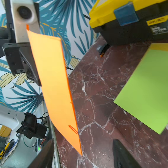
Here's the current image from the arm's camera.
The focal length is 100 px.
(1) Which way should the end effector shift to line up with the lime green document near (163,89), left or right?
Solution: right
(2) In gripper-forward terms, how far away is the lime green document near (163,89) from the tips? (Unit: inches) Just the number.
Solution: 6.8
